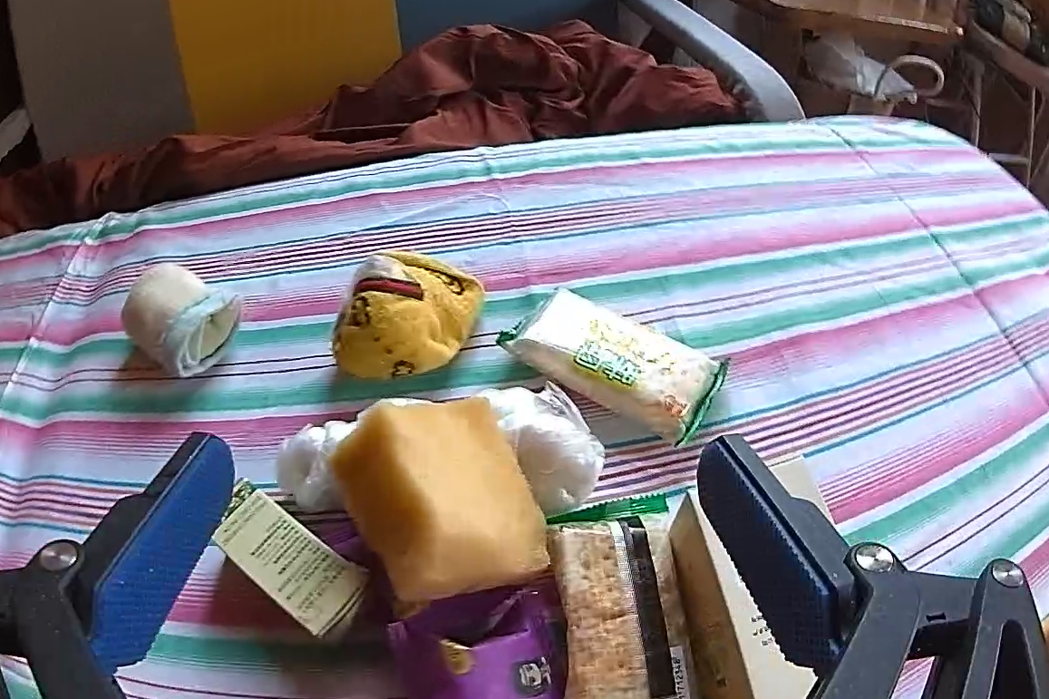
<question>Suppose the picture is shown in a mirror. Does the white roll then appear on the left?</question>
<answer>No</answer>
<question>If the cracker pack were slid straight toward the yellow sponge block @ (440, 496), would it move right or left across the image?</question>
<answer>Left</answer>
<question>If the green-white packet @ (612, 364) tows the yellow sponge block @ (440, 496) behind it, which way is the pair heading in the image, right or left?</question>
<answer>Right</answer>
<question>If the arm must stay on the far side of the purple packet @ (480, 682) from the white roll, which side of the purple packet @ (480, 682) should it be on, right or left?</question>
<answer>Right</answer>
<question>Hit the beige carton @ (730, 627) from its right side, as seen in the image: would it move toward the picture's middle?</question>
<answer>Yes</answer>
<question>If this image were a map with north pointing down, which of the purple packet @ (480, 682) or the white roll would lie further north?</question>
<answer>The purple packet</answer>
